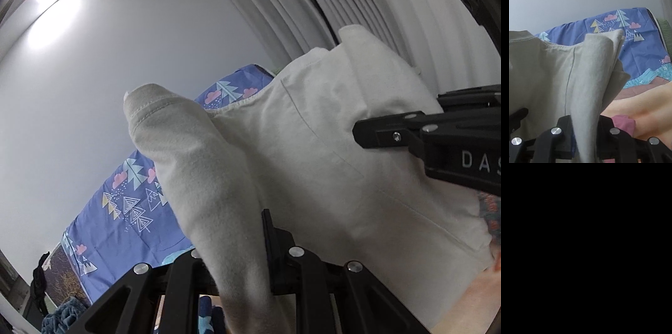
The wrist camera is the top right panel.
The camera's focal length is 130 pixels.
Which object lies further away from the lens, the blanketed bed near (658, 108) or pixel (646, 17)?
Pixel (646, 17).
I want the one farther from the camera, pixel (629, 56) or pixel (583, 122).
Pixel (629, 56).
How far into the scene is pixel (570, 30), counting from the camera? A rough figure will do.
34 inches.
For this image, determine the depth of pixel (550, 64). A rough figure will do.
7 inches.
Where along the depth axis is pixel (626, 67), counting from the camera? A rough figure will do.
31 inches.
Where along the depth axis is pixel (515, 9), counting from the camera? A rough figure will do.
34 inches.
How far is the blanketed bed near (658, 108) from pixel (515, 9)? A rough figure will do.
49 inches.
